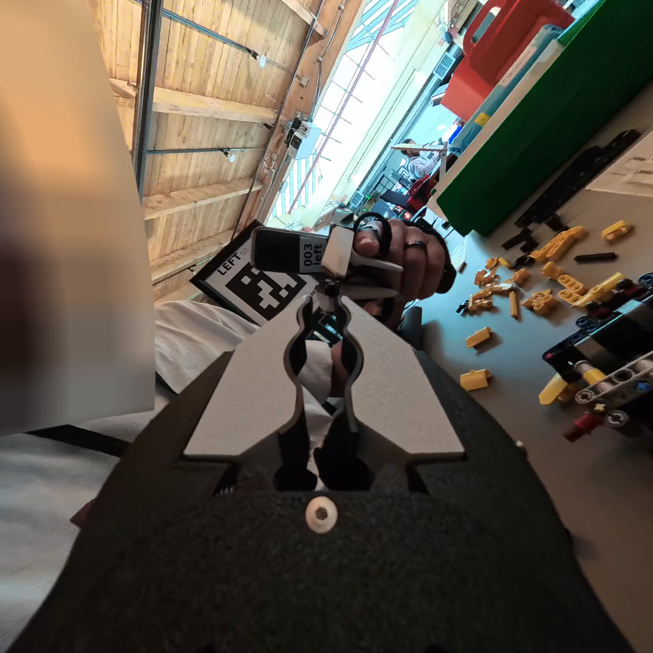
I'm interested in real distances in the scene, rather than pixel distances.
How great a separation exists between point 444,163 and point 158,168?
144.22 inches

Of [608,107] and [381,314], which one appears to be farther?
[608,107]

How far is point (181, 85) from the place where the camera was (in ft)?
9.760

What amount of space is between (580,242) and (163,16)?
12.458 feet

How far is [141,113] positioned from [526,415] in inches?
129.65

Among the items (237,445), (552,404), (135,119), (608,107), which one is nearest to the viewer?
(237,445)

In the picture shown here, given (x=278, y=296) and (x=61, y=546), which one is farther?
(x=278, y=296)

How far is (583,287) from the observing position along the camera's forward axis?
0.652 feet

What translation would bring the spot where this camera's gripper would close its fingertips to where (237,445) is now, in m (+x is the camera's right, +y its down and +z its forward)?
(-0.020, 0.044, -0.087)

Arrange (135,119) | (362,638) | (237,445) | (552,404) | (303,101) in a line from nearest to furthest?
(362,638) < (237,445) < (552,404) < (135,119) < (303,101)

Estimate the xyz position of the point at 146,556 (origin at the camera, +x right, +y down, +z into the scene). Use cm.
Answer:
(-2.9, 3.7, 4.5)

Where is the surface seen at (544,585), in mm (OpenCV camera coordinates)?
(33, 39, 42)

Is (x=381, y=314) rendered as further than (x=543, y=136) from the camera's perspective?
No

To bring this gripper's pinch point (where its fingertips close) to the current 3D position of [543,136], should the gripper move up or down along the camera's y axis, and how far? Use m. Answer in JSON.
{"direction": "up", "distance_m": 0.234}

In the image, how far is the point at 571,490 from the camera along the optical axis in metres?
0.129

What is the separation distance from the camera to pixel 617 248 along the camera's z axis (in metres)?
0.200

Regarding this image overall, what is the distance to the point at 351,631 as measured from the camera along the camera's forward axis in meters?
0.038

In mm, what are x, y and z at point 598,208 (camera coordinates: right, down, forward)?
(247, -107, 249)

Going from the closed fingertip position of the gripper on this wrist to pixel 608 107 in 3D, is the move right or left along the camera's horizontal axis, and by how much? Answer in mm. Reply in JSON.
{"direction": "right", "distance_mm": 346}

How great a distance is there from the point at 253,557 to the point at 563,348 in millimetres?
188

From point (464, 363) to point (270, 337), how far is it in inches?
9.12

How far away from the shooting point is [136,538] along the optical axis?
0.163ft

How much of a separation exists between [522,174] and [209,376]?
0.490 metres

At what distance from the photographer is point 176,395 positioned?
0.324 metres

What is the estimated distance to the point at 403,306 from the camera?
1.056 ft

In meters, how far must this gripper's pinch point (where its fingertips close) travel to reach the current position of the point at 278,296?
0.586

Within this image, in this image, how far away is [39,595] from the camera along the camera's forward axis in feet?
0.594
